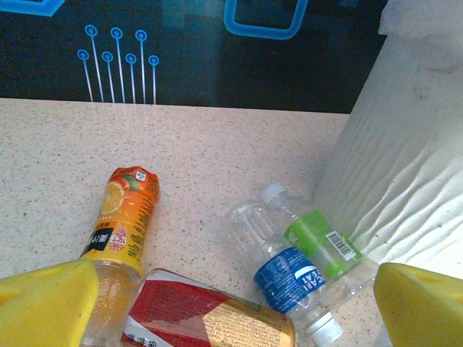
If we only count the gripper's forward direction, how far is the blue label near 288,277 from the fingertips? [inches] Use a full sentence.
Counting only the direction the gripper points, the blue label near 288,277 is ahead of the jaw tips by 5.1 inches.
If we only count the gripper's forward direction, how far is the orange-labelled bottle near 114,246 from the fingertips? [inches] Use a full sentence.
Counting only the direction the gripper points, the orange-labelled bottle near 114,246 is ahead of the jaw tips by 5.3 inches.
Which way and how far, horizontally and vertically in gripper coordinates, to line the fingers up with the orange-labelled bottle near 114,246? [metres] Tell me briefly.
Go 0.114 metres left and 0.108 metres down.
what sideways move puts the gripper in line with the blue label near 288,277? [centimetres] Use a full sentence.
The off-center distance of the blue label near 288,277 from the gripper centerline is 5.1 centimetres right.
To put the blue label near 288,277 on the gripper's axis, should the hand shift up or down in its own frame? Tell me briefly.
Move the gripper down.
